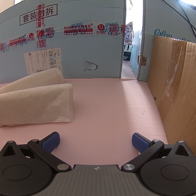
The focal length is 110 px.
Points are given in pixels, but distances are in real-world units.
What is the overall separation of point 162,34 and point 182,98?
0.220m

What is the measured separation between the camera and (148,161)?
6.0 centimetres

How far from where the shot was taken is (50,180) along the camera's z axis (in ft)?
0.133

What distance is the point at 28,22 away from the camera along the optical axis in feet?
0.754

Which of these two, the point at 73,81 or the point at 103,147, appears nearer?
the point at 103,147

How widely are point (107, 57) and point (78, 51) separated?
81 mm

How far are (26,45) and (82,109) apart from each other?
10.79 inches

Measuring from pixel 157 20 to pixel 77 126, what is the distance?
320 mm

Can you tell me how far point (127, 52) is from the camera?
1.514 feet

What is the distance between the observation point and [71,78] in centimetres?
32.5

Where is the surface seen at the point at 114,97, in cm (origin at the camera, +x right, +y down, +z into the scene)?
(3.4, -0.1, 23.8)

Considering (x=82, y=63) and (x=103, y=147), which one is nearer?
(x=103, y=147)

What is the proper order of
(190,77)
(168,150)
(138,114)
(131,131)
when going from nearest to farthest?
(168,150) < (190,77) < (131,131) < (138,114)

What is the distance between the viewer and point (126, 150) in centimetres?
13.4

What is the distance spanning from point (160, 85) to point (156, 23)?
178mm

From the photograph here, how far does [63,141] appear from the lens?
5.68 inches

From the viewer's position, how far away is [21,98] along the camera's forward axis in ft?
0.495

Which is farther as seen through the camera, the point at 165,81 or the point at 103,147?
the point at 165,81

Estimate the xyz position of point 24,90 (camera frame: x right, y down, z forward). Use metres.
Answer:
(-0.119, -0.014, 0.155)

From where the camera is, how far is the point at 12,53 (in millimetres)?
275

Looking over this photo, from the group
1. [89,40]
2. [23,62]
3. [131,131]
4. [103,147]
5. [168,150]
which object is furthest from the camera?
[23,62]

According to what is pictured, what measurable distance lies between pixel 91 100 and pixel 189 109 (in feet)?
0.576

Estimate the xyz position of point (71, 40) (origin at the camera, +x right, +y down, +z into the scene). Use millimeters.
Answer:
(-69, -153, 268)
